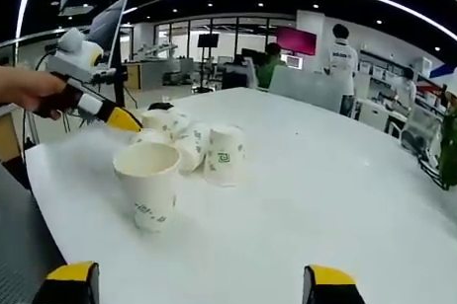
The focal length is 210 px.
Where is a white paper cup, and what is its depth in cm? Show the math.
Pixel: (146, 165)
Edge pixels: (139, 227), (148, 142)
Size in the image = sqrt((148 - 139)^2 + (227 - 142)^2) = 85 px
True size: about 10.2 cm
Distance = focal length * true size / size in the image = 210 * 10.2 / 85 = 25.2 cm
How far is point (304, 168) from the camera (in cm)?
39.6
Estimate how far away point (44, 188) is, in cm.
30.1
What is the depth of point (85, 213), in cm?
26.1
